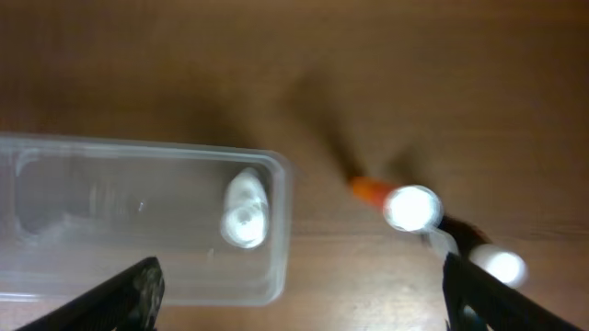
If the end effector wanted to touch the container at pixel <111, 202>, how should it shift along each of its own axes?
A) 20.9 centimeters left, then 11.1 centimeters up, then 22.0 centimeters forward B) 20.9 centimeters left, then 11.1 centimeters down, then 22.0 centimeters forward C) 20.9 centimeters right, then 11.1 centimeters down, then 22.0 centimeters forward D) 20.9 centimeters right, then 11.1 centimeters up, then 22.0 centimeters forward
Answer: B) 20.9 centimeters left, then 11.1 centimeters down, then 22.0 centimeters forward
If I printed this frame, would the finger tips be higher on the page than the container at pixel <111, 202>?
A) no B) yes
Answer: A) no
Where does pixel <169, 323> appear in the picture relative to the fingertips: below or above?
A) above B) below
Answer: B) below
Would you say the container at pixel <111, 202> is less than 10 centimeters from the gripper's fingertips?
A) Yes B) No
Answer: B) No
